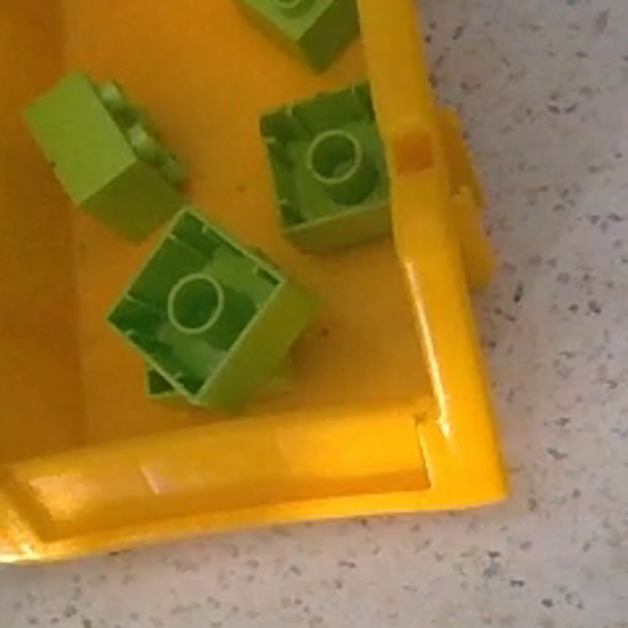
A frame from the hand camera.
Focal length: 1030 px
Prompt: Suppose the lime green lego at pixel (111, 164) is pushed on its right side, camera view. Does it slide toward the green brick at pixel (211, 314)?
Response: no

Prompt: To put the lime green lego at pixel (111, 164) dead centre, is aiming the camera a bit more to the right the correct fix?
Response: no

Prompt: In image coordinates where y increases downward, which object has the bigger y value: the green brick at pixel (211, 314) or the lime green lego at pixel (111, 164)?
Response: the green brick

